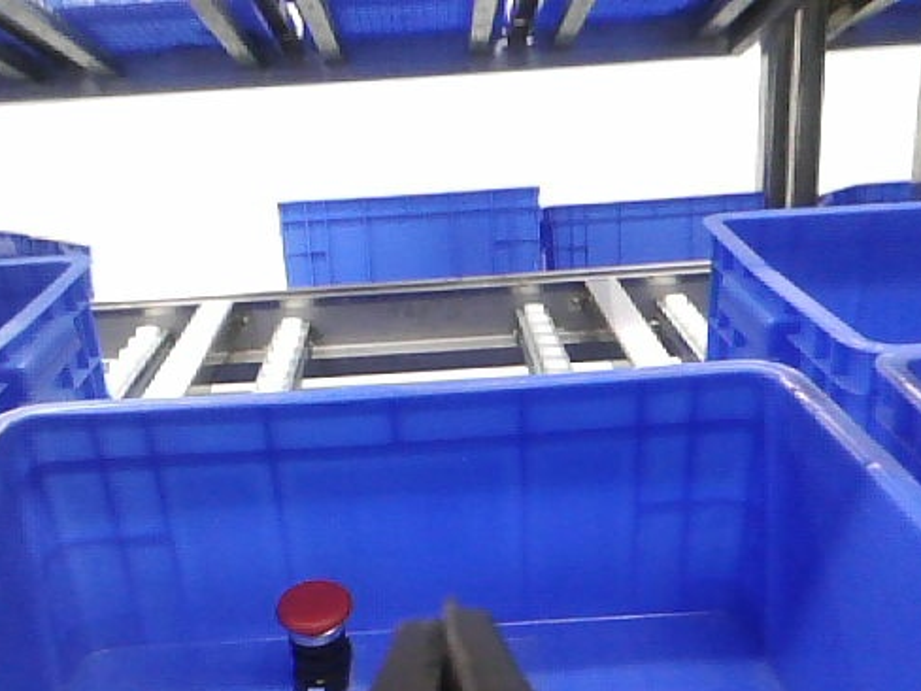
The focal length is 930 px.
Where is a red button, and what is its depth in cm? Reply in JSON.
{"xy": [316, 605], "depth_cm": 47.3}
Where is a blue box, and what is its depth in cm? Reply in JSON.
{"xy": [614, 235], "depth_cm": 184.4}
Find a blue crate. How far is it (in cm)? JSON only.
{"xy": [816, 306], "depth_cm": 58.5}
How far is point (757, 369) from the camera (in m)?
0.497
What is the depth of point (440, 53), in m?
1.984
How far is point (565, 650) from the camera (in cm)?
54.1
